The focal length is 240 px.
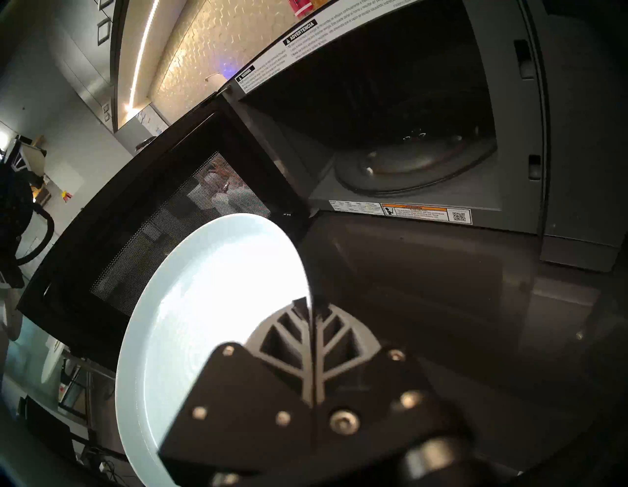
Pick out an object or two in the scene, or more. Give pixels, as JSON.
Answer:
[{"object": "glass turntable", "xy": [415, 163]}]

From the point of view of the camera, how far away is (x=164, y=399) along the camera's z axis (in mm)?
161

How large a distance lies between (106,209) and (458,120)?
1.827 ft

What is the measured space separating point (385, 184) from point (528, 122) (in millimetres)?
223

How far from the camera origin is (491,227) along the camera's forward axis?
278 millimetres

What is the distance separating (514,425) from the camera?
15.3 cm

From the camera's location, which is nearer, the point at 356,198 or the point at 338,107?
the point at 356,198

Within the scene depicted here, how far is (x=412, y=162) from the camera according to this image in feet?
1.241

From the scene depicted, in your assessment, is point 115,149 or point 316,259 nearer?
point 316,259

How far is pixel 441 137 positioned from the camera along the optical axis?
0.380m

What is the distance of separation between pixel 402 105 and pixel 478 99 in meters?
0.181

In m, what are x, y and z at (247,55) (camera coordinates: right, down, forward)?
(-0.214, -0.615, 0.734)

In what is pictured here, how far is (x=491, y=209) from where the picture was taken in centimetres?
25.9

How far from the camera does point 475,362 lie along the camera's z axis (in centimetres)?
21.0

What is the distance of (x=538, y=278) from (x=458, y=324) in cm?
10.2

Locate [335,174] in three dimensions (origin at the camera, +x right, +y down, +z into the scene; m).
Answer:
(0.050, -0.132, 0.491)

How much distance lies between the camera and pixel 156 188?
313 millimetres
